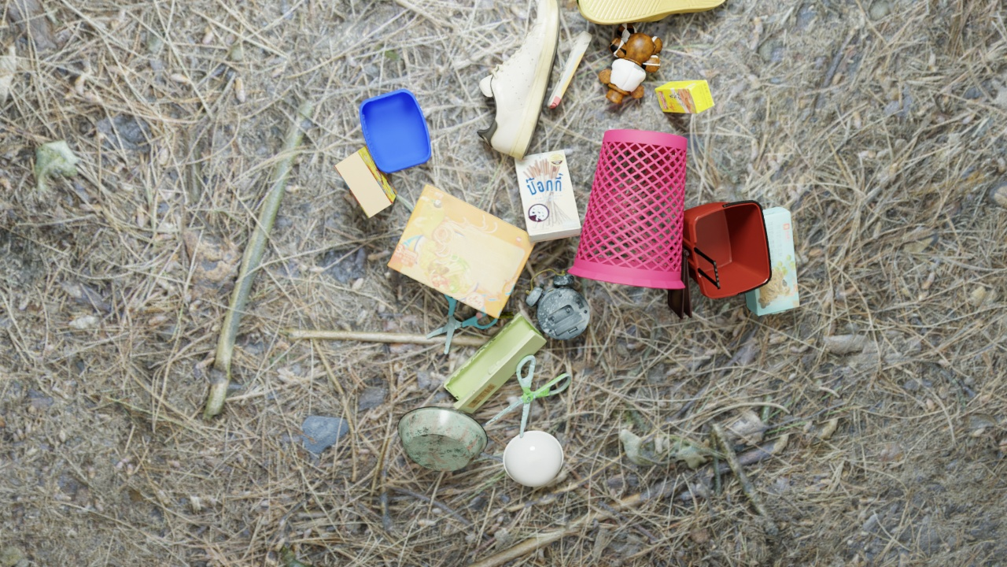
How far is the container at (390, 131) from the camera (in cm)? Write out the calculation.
Endpoints: (383, 93), (406, 168)
True size ≈ 12.1 cm
Size in pixels = sqrt((406 - 383)^2 + (168 - 93)^2) = 78 px
Focal length ≈ 720 px
Depth = focal length * true size / size in pixels = 720 * 12.1 / 78 = 111.7 cm
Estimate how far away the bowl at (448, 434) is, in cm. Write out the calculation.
Endpoints: (400, 438), (487, 438)
True size ≈ 14.9 cm
Size in pixels = 487 - 400 = 87 px
Depth = focal length * true size / size in pixels = 720 * 14.9 / 87 = 123.3 cm
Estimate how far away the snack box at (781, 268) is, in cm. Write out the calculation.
Endpoints: (765, 208), (773, 313)
True size ≈ 17.8 cm
Size in pixels = sqrt((773 - 765)^2 + (313 - 208)^2) = 105 px
Depth = focal length * true size / size in pixels = 720 * 17.8 / 105 = 122.1 cm
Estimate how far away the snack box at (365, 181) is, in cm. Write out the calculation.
Endpoints: (349, 155), (384, 209)
True size ≈ 9.7 cm
Size in pixels = sqrt((384 - 349)^2 + (209 - 155)^2) = 64 px
Depth = focal length * true size / size in pixels = 720 * 9.7 / 64 = 109.1 cm
